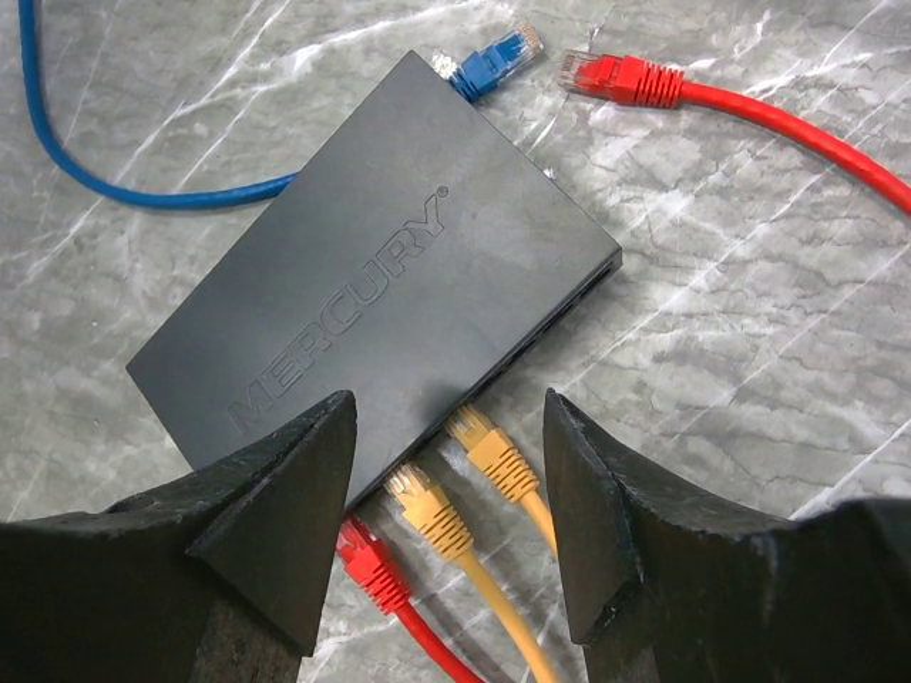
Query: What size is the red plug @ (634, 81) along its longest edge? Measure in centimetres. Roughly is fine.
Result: 4 centimetres
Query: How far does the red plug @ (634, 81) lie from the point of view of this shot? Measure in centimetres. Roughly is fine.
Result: 19 centimetres
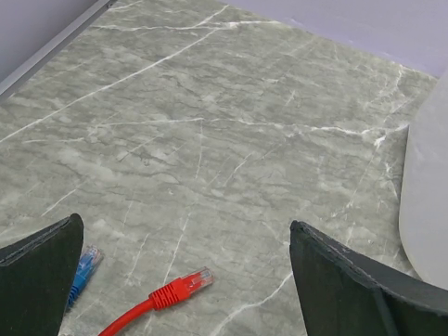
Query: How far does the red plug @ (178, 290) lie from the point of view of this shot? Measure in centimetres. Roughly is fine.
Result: 22 centimetres
